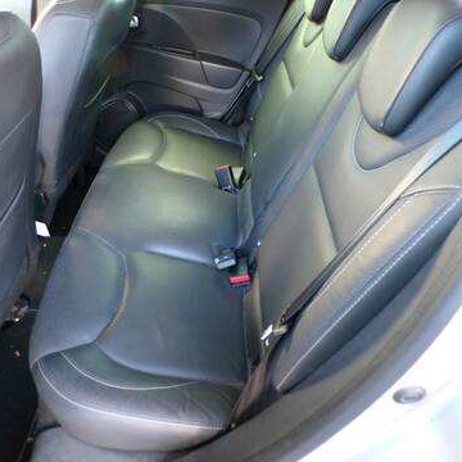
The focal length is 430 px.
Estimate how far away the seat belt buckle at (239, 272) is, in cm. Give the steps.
Edge pixels: (239, 259), (239, 286)
Real span ≈ 7.4 cm
Span in pixels = 286 − 259 = 27 px
Depth = focal length × real span ÷ span in pixels = 430 × 7.4 ÷ 27 = 117.9 cm
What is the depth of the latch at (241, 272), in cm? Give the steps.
Edge pixels: (240, 258), (240, 286)
Real span ≈ 7.4 cm
Span in pixels = 286 − 258 = 28 px
Depth = focal length × real span ÷ span in pixels = 430 × 7.4 ÷ 28 = 113.6 cm
